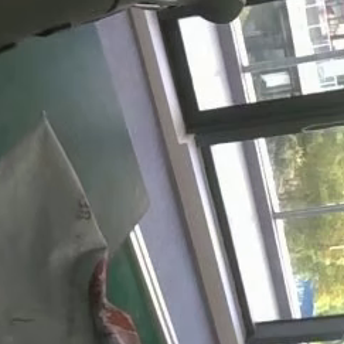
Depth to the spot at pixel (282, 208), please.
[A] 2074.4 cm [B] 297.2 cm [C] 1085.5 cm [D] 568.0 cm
[B]
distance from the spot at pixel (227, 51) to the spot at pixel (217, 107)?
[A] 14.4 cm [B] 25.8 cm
[B]
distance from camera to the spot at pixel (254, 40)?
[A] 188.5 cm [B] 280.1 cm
[B]
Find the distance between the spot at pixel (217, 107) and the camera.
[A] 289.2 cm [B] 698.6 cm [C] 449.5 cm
[A]
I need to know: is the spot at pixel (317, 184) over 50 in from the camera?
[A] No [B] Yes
[B]
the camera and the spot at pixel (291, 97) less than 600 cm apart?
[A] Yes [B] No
[A]
